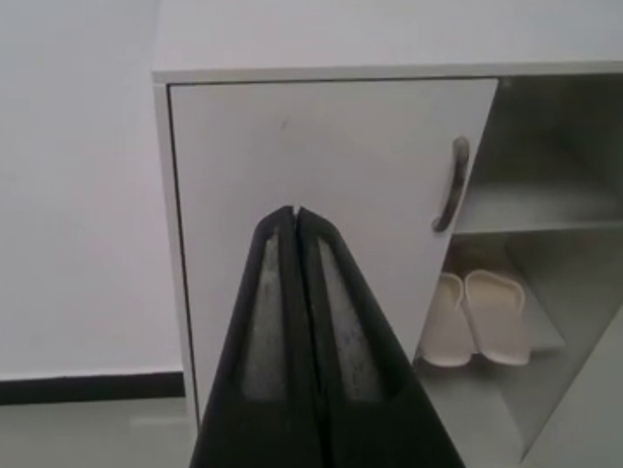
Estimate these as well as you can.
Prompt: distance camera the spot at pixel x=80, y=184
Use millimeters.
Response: 757 mm

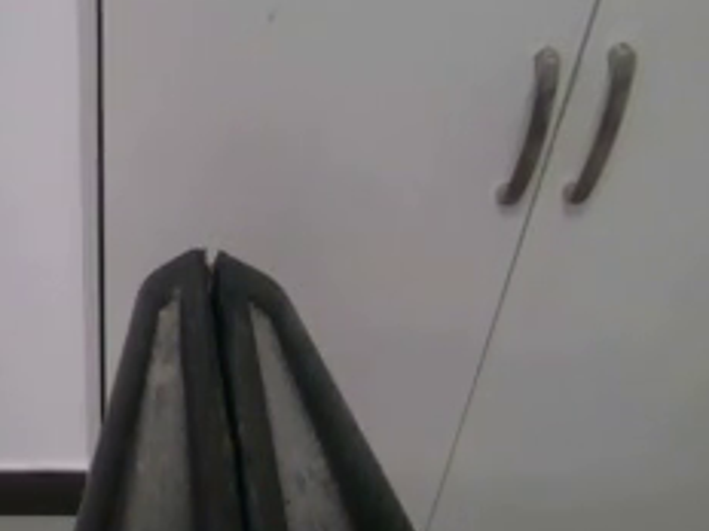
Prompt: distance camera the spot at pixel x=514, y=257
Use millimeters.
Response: 640 mm

